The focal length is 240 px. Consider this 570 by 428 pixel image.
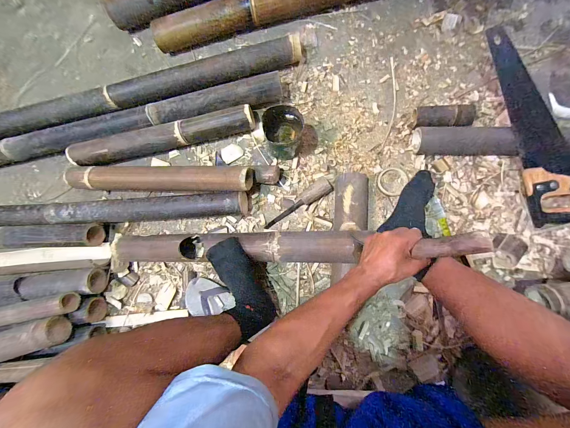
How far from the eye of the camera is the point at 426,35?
66.4 cm

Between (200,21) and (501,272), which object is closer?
(501,272)

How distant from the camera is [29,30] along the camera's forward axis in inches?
32.07

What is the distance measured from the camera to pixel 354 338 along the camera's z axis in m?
0.60

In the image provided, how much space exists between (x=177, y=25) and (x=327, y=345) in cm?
86.4

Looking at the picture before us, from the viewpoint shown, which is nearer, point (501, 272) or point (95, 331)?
point (501, 272)

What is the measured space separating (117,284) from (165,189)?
0.30 meters

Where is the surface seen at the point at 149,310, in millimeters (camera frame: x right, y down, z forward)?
(-372, 265, 667)

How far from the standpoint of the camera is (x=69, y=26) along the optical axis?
0.81 metres

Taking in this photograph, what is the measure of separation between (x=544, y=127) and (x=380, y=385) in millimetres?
677

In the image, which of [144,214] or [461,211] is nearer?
[461,211]

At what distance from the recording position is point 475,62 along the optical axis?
643mm

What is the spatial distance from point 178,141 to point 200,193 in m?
0.17

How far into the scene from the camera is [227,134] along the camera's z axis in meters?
0.68

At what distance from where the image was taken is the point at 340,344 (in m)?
0.60

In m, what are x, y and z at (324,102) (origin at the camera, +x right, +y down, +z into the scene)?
(0.111, -0.310, 0.679)

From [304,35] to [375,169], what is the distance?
441 millimetres

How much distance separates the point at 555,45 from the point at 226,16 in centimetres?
85.1

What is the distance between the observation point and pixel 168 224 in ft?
2.29

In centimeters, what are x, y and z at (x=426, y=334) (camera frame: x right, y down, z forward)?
(33.2, 28.2, 57.1)

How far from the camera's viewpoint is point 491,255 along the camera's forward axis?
56.7cm
